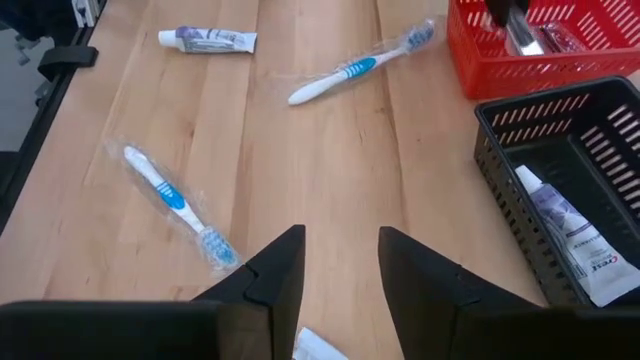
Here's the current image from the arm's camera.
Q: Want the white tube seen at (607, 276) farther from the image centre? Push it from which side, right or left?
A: left
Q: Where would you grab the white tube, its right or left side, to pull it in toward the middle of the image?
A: left
